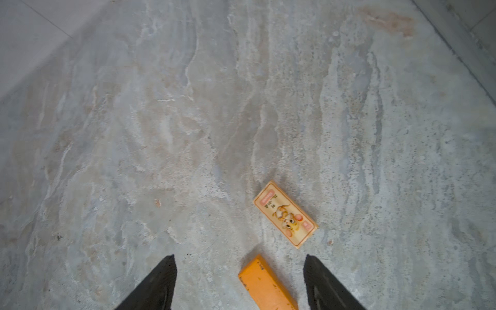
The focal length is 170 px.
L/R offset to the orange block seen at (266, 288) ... 2.8 centimeters to the right
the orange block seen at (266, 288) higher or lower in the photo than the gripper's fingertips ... lower
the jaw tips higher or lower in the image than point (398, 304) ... higher
